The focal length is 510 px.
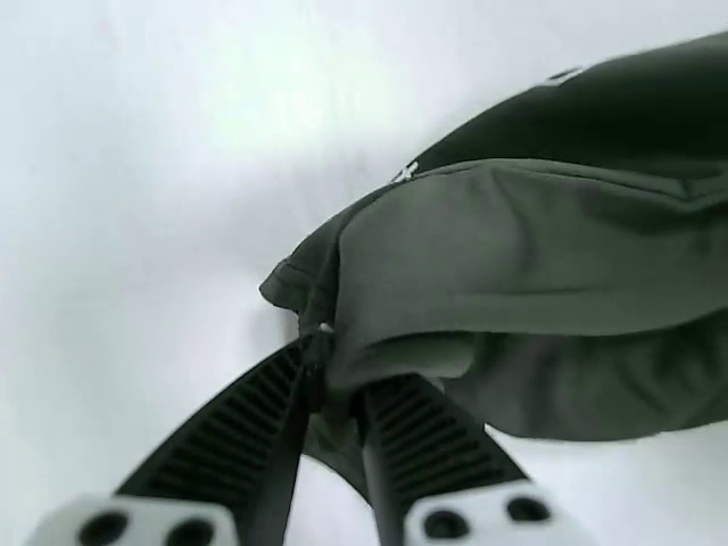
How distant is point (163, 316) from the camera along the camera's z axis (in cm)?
27.4

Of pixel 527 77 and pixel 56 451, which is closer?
pixel 527 77

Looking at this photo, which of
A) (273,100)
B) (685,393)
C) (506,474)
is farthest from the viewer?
(273,100)

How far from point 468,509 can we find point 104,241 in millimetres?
264

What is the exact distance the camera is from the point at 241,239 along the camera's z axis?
26.4 cm

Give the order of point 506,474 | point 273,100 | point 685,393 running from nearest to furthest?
point 506,474 → point 685,393 → point 273,100

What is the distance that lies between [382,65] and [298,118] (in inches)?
1.90

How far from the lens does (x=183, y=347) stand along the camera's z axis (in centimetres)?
27.3

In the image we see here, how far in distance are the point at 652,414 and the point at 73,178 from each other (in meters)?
0.31

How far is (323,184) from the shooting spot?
25.4 cm

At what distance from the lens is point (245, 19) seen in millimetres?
262

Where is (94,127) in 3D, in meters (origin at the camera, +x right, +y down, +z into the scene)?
(-0.146, -0.079, 0.280)

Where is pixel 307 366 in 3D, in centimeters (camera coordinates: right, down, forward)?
(-1.3, 2.2, 12.0)

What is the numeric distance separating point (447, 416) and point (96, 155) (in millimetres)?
259

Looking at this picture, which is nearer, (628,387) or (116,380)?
(628,387)

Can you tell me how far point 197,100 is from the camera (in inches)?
10.54

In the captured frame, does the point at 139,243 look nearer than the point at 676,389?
No

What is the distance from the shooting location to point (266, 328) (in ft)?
0.86

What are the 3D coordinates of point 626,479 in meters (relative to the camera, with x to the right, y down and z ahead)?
(0.117, 0.092, 0.230)

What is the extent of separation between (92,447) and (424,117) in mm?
251

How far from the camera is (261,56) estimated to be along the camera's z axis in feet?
0.85

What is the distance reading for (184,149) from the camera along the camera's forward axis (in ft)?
0.88

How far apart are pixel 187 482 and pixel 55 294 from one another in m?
0.25
